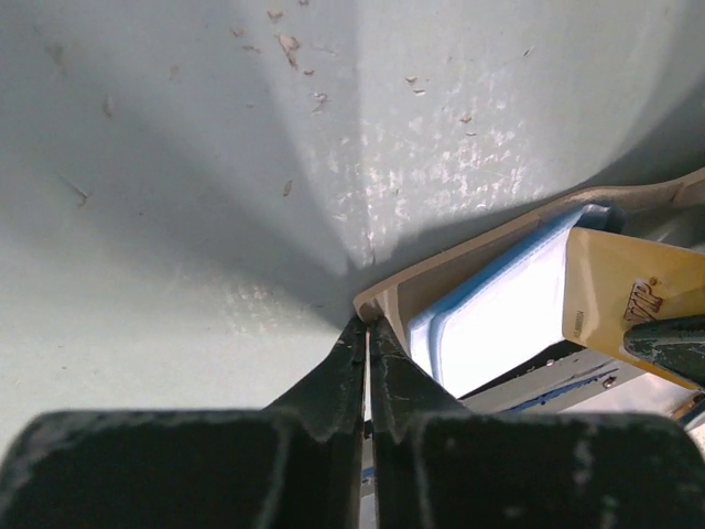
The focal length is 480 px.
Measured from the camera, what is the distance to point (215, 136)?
0.08 metres

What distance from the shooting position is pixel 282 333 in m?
0.14

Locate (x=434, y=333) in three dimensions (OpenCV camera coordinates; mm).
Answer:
(26, 22, 150)

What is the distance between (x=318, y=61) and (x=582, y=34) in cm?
5.4

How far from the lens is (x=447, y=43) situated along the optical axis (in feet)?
0.27

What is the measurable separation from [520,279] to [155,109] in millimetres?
115

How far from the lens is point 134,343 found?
0.12m

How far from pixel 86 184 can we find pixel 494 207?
9.4cm

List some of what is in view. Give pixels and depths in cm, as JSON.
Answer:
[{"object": "card", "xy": [663, 292], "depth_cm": 14.9}, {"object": "blue pocket", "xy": [497, 320], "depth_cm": 16.0}]

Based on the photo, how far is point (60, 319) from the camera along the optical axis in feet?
0.34

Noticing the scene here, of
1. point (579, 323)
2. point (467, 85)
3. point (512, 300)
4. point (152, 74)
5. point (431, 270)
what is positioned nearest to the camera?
point (152, 74)

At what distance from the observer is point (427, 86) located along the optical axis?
88mm

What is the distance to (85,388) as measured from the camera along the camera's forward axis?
0.12m

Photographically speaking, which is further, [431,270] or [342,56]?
[431,270]

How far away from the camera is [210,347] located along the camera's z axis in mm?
131

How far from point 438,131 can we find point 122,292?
0.246 ft

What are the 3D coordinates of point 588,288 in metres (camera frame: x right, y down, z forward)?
(0.084, 0.008, 0.165)

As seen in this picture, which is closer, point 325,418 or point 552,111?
point 325,418
